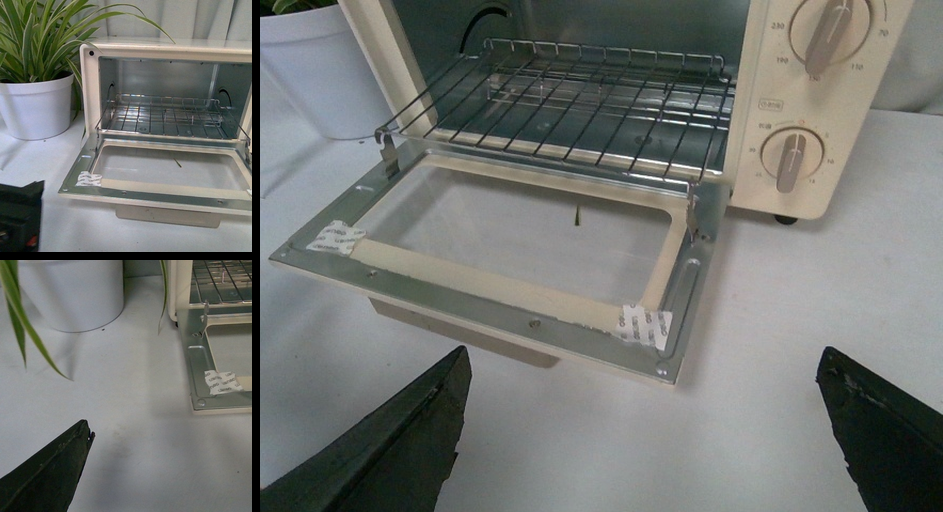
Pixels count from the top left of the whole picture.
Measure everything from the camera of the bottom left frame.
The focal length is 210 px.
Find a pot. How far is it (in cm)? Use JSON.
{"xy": [73, 291], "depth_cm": 27.3}
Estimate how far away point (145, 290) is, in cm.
41.8
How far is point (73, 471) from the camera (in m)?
0.085
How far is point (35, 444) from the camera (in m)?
0.212
